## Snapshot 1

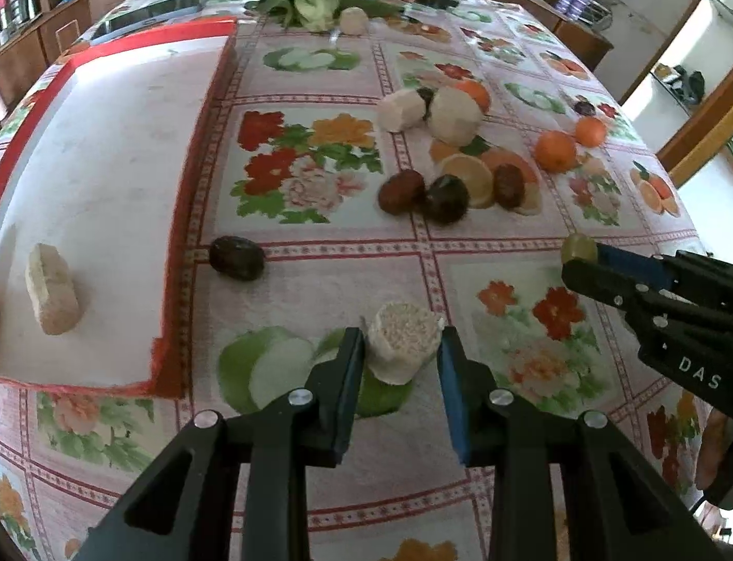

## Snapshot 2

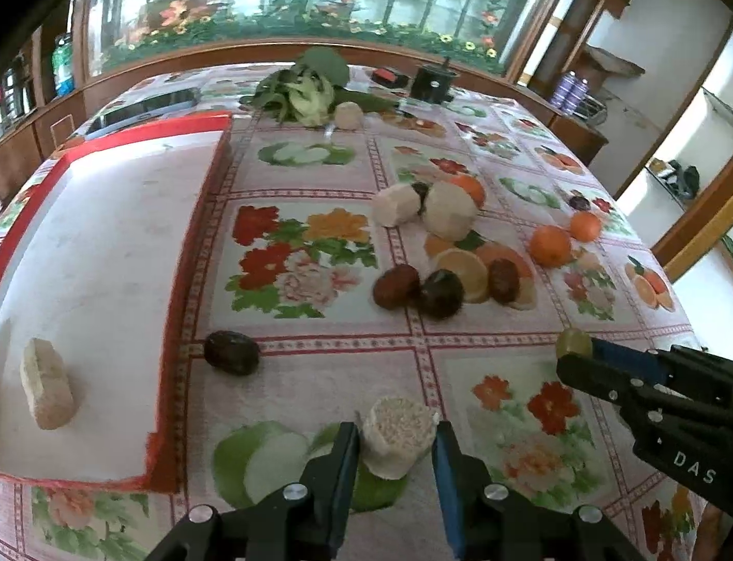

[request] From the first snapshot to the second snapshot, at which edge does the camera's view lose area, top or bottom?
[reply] Bottom.
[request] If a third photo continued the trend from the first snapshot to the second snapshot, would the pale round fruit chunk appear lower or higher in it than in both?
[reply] Lower.
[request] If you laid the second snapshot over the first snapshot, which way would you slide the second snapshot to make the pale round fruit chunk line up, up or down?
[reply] Up.
